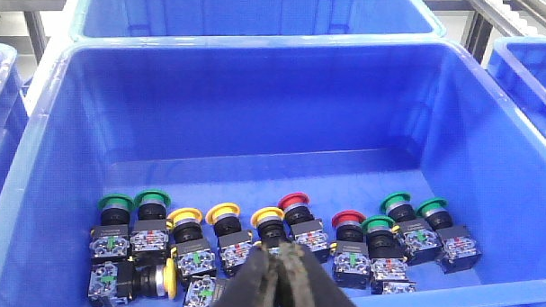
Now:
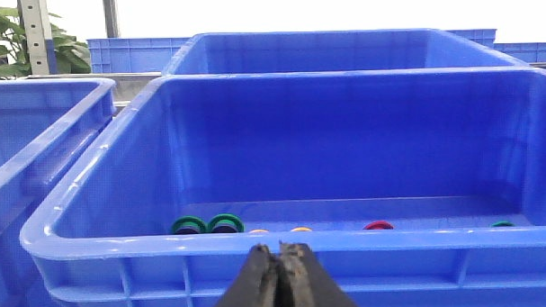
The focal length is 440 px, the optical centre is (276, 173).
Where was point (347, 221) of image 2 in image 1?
[268, 181]
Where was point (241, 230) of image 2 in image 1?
[168, 201]
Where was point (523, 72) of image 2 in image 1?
[437, 45]
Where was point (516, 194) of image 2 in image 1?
[418, 152]
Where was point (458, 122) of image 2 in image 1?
[374, 89]
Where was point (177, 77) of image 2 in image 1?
[88, 45]
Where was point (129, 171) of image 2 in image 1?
[48, 190]
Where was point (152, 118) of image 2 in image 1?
[64, 107]
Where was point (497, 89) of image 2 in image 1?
[413, 60]
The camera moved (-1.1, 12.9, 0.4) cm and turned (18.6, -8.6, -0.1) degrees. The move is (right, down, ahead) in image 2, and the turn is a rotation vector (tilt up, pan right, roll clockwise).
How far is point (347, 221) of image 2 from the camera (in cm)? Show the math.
In image 1: (268, 181)
Lens distortion: small
Without the rotation = (268, 181) rotated by (-18.6, 8.6, 0.1) degrees = (336, 331)
Parallax in y = 331 - 221 = 110 px
Pixels from centre = 331 - 173 = 158 px
Depth = (focal length × move down - pixels from centre × move ahead) / parallax = (440 × 12.9 - 158 × 0.4) / 110 = (5676 - 63.2) / 110 = 5612.8 / 110 = 51.0 cm
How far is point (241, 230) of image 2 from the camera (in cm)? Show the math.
In image 1: (168, 201)
Lens distortion: small
Without the rotation = (168, 201) rotated by (-18.6, 8.6, 0.1) degrees = (231, 350)
Parallax in y = 350 - 230 = 120 px
Pixels from centre = 350 - 173 = 177 px
Depth = (focal length × move down - pixels from centre × move ahead) / parallax = (440 × 12.9 - 177 × 0.4) / 120 = (5676 - 70.8) / 120 = 5605.2 / 120 = 46.7 cm
